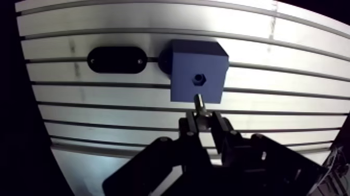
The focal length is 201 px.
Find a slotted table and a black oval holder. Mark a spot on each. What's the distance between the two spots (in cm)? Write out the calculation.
Slotted table: pixel (291, 89), depth ≈ 35.0 cm
Black oval holder: pixel (115, 58), depth ≈ 31.7 cm
Gap in the image plane ≈ 34.1 cm
Depth gap = 35.0 - 31.7 = 3.3 cm
Distance = √(gap in the image plane² + depth gap²) = √(34.1² + 3.3²) = 34.3 cm
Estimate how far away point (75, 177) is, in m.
0.499
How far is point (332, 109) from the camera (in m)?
0.377
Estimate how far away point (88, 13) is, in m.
0.286
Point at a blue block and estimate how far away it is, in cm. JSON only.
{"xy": [198, 70], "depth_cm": 26.4}
